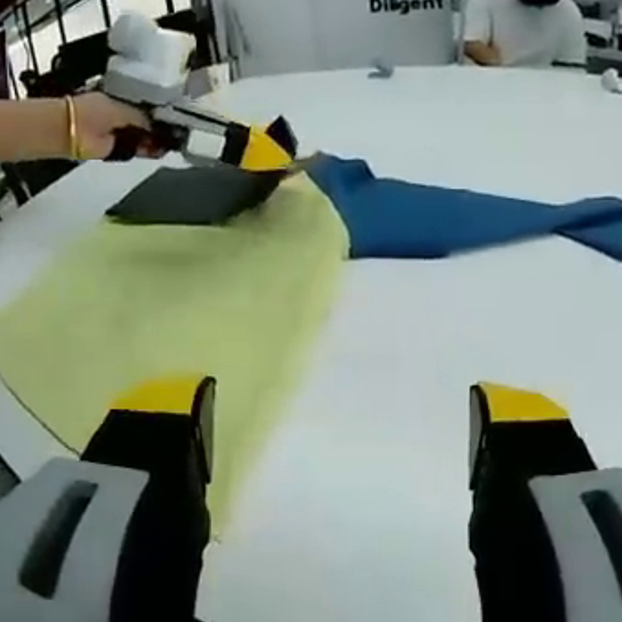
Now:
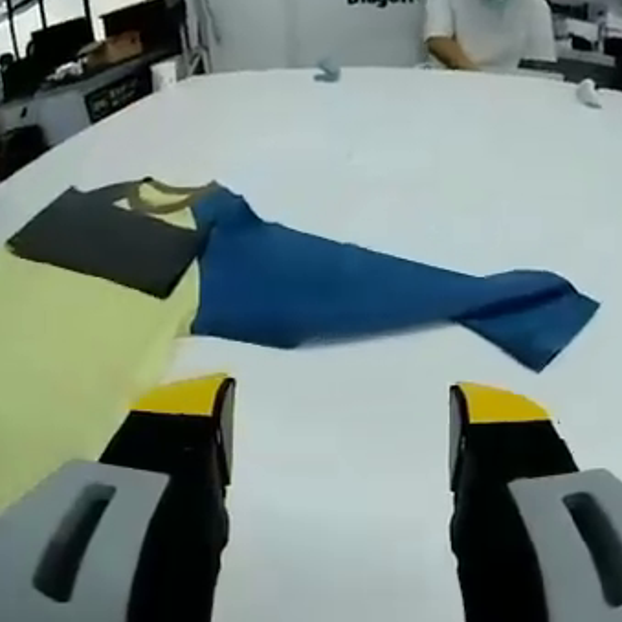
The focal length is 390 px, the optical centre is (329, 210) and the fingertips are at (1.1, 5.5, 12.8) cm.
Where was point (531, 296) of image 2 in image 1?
[602, 214]
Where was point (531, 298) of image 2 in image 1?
[602, 216]
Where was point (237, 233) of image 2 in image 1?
[358, 189]
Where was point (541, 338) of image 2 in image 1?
[617, 241]
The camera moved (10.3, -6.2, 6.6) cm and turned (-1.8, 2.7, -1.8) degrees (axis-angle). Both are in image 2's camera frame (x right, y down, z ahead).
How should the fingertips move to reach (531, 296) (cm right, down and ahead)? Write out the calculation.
Match in image 1: (602, 214)
Lens distortion: too large to triangulate
Estimated depth ≈ 26.0 cm
Right of the camera ≈ 15.2 cm
Down from the camera ≈ 6.5 cm
Offset = (right, down, depth) - fingertips = (15.2, 6.5, 26.0) - (1.1, 5.5, 12.8) = (14.1, 1.0, 13.2) cm
Between the fingers? no
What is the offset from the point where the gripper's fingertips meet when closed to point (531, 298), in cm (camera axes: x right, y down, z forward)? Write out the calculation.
Match in image 1: (602, 216)
Lens distortion: too large to triangulate
Estimated depth ≈ 26.0 cm
Right of the camera ≈ 15.2 cm
Down from the camera ≈ 6.6 cm
Offset = (right, down, depth) - fingertips = (15.2, 6.6, 26.0) - (1.1, 5.5, 12.8) = (14.1, 1.1, 13.2) cm
Between the fingers? no
